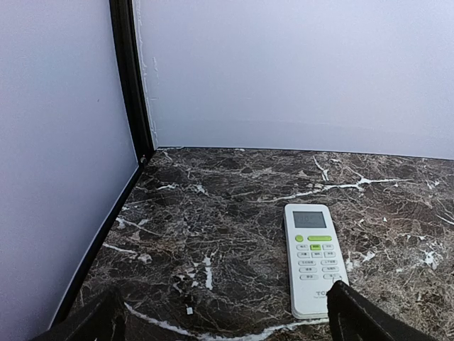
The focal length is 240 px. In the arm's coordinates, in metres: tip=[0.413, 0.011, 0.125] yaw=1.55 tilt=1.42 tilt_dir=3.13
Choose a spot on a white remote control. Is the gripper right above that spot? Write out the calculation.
White remote control: pixel (316, 262)
Where the gripper would land: below the image
Offset right in the image ~ 0.086 m
Offset up in the image ~ 0.083 m
Image right, in the arm's axes = (cos(yaw), sin(yaw)) = (cos(1.55), sin(1.55)) = (0.021, 1.000)
Image up, in the arm's axes = (-sin(yaw), cos(yaw)) = (-1.000, 0.021)
Move = offset right * image right + offset up * image up = 0.086 * (0.021, 1.000) + 0.083 * (-1.000, 0.021) = (-0.081, 0.088) m
Target = tip + move = (0.413, 0.011) + (-0.081, 0.088) = (0.332, 0.099) m
Distance to move = sqrt((-0.081)**2 + 0.088**2) = 0.120 m
Lined up (within 0.02 m)? 0.120 >= 0.02, so no
